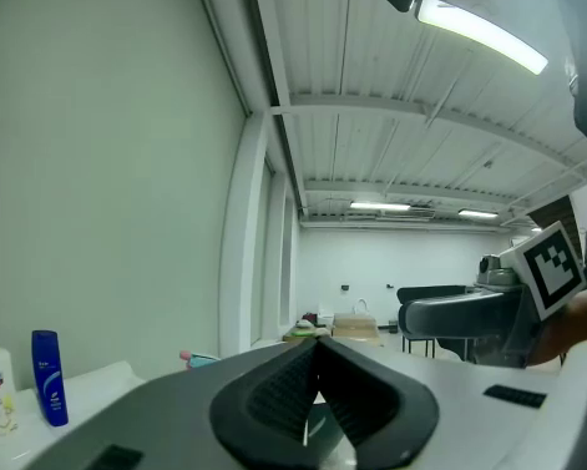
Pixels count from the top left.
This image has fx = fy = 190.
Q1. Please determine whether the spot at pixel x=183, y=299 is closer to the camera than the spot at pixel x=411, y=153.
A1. yep

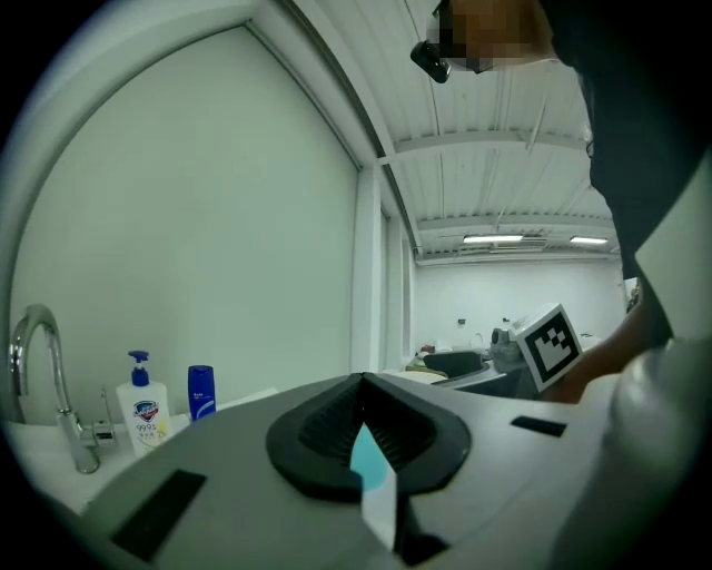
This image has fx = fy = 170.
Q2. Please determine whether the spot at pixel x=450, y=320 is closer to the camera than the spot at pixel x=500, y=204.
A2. nope

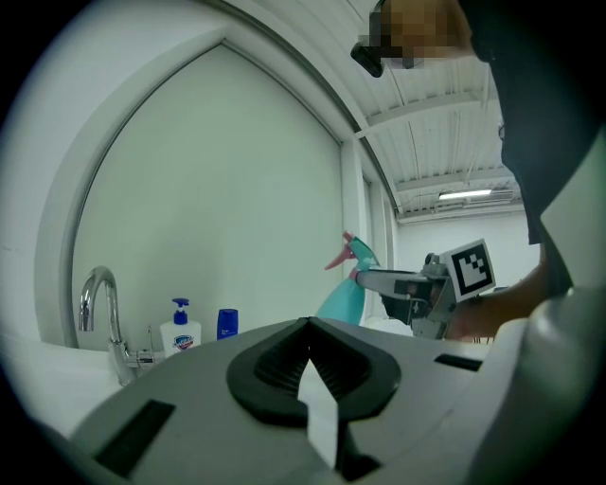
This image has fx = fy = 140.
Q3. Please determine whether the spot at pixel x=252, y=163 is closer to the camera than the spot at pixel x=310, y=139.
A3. yep

